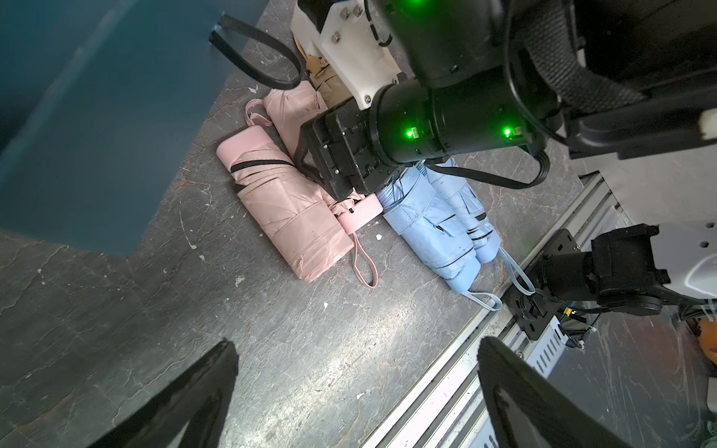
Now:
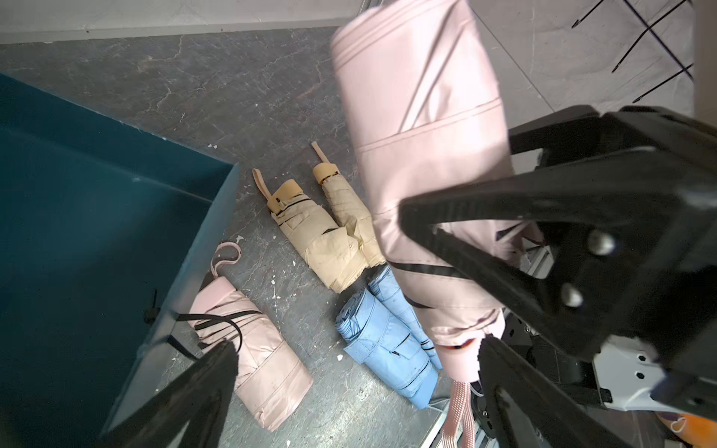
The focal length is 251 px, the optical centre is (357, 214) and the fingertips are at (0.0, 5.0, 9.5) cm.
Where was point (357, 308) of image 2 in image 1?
[401, 175]
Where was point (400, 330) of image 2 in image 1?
[446, 207]
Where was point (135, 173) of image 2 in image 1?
out of view
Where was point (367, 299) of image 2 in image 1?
[412, 169]
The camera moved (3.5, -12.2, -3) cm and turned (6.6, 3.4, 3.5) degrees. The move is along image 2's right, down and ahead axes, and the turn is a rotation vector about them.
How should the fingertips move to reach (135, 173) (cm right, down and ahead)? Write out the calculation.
Match in image 1: out of view, so can't triangulate
Depth ≈ 18.8 cm
Right of the camera ≈ -16.7 cm
Down from the camera ≈ -2.9 cm
Offset = (right, down, depth) - fingertips = (-16.7, -2.9, 18.8) - (0.0, 5.0, 9.5) = (-16.7, -7.9, 9.3) cm
Between the fingers? no
